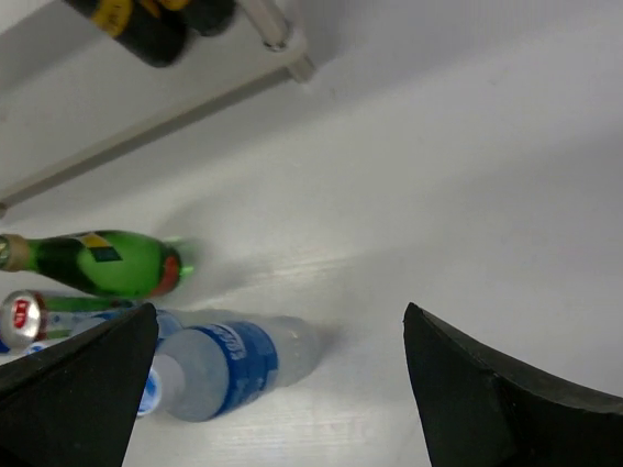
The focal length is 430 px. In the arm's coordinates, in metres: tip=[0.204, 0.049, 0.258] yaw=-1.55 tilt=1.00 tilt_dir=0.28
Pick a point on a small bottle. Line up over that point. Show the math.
Small bottle: pixel (122, 264)
Going straight down, the gripper lands at: (398, 303)
Gap right in the image: about -0.224 m
Gap up in the image: about 0.035 m
Image right, in the arm's axes = (cos(yaw), sin(yaw)) = (cos(-1.55), sin(-1.55)) = (0.021, -1.000)
Image up, in the arm's axes = (-sin(yaw), cos(yaw)) = (1.000, 0.021)
Move = gap right * image right + gap up * image up = -0.224 * (0.021, -1.000) + 0.035 * (1.000, 0.021) = (0.030, 0.225) m
Goal = tip + move = (0.204, 0.049) + (0.030, 0.225) = (0.234, 0.274) m
Distance to move = sqrt(0.030^2 + 0.225^2) = 0.227 m
Lined up to begin with (within 0.02 m)? 0.227 >= 0.02, so no
